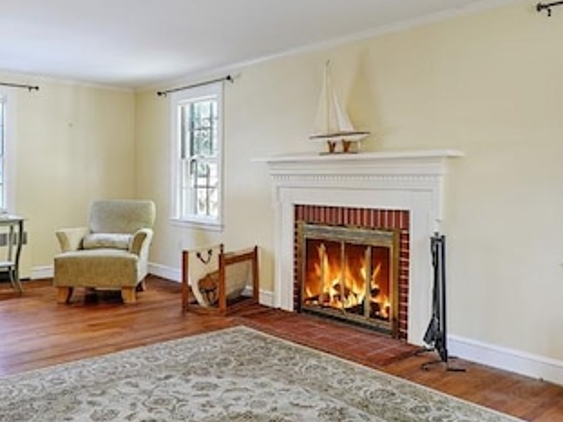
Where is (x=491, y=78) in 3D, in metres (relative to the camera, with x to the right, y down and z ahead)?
(1.33, -0.84, 3.42)

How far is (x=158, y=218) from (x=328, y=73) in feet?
10.1

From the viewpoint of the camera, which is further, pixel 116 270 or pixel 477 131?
pixel 116 270

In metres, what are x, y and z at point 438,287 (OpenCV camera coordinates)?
(1.03, 0.49, 3.59)

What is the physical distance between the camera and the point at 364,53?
4187mm

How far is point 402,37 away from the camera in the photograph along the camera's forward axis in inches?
154

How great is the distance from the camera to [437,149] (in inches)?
147

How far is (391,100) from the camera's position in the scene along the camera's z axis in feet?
13.2

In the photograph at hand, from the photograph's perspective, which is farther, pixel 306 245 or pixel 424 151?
pixel 306 245

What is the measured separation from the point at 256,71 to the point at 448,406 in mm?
3445

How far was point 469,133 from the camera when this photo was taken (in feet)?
11.7

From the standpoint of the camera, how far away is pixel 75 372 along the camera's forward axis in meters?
3.23

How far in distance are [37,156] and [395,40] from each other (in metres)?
4.20

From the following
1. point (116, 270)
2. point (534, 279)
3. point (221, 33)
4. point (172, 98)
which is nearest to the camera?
point (534, 279)

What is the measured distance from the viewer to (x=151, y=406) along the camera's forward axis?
2.77 m

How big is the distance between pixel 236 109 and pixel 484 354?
318 cm

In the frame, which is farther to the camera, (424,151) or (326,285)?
(326,285)

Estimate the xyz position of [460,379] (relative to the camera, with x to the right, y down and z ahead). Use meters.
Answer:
(1.04, 0.97, 3.23)

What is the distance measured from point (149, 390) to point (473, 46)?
286 centimetres

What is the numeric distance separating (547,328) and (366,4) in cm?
229

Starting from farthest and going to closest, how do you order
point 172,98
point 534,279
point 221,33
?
point 172,98
point 221,33
point 534,279

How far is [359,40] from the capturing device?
166 inches

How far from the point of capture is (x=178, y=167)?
20.5ft
